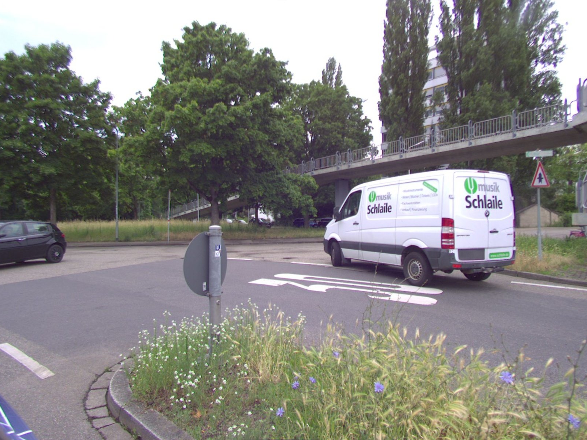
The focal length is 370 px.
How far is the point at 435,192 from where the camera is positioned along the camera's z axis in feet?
24.0

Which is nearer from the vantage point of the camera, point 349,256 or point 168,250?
point 349,256

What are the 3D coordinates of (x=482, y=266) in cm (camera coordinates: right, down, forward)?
(345, 83, 679)

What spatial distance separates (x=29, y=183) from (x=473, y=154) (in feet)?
94.8

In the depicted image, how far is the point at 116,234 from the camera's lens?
23.5 meters

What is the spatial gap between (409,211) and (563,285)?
12.3 ft

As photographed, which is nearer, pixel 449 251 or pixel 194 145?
pixel 449 251

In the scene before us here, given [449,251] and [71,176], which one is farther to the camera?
[71,176]

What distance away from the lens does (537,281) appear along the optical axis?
876 centimetres

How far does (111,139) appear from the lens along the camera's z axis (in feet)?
81.1

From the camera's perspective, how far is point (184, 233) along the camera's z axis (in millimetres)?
26916

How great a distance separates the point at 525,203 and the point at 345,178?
22286mm

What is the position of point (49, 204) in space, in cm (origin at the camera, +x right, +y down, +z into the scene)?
(-1752, -105, 2583)

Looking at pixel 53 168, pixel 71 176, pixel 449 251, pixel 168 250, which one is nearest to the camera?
pixel 449 251

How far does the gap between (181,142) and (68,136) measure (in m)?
7.12

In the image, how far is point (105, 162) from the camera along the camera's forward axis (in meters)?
23.2

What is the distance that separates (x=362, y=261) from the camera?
9.35m

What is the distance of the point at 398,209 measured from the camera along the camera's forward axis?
806 cm

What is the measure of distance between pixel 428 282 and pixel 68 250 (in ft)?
38.8

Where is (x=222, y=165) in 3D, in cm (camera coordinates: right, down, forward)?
(-492, -366, 2524)

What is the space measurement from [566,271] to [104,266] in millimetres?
12730

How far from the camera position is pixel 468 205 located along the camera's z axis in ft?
21.8

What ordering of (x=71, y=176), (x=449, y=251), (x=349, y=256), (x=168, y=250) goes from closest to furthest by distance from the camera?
1. (x=449, y=251)
2. (x=349, y=256)
3. (x=168, y=250)
4. (x=71, y=176)
